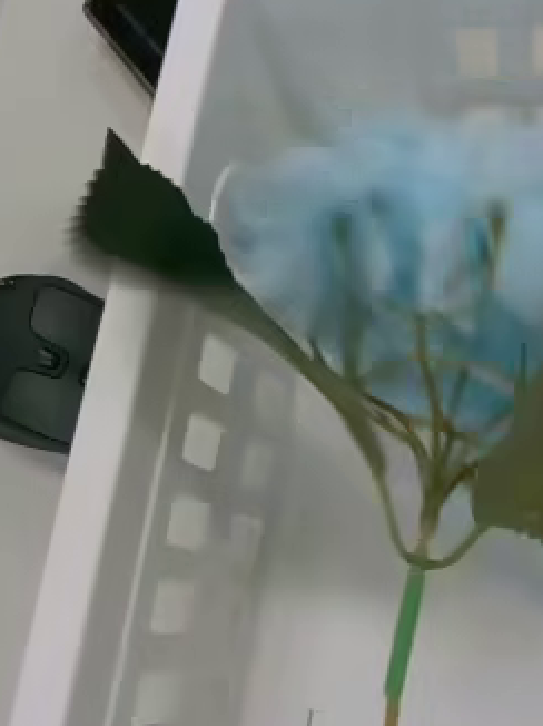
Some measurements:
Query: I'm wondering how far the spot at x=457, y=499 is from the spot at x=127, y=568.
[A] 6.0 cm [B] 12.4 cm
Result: [B] 12.4 cm
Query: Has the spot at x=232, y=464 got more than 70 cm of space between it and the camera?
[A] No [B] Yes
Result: [A] No
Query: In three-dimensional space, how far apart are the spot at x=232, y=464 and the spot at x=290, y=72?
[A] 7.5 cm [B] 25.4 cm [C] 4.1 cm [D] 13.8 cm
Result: [D] 13.8 cm
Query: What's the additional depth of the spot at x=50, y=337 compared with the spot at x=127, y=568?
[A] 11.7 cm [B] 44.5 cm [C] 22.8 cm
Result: [A] 11.7 cm
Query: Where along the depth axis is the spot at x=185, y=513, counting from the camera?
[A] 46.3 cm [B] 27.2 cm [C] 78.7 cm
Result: [B] 27.2 cm
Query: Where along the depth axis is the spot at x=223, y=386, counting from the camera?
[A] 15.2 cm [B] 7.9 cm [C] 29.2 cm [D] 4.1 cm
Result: [C] 29.2 cm
